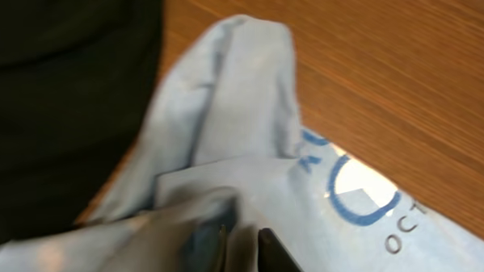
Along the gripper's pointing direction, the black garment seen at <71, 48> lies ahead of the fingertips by 12 cm.
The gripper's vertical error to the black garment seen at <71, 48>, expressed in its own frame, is 5 cm up.
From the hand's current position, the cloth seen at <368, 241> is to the right.
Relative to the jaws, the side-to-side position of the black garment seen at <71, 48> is 12 cm to the left.
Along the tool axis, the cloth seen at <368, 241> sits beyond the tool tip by 8 cm.
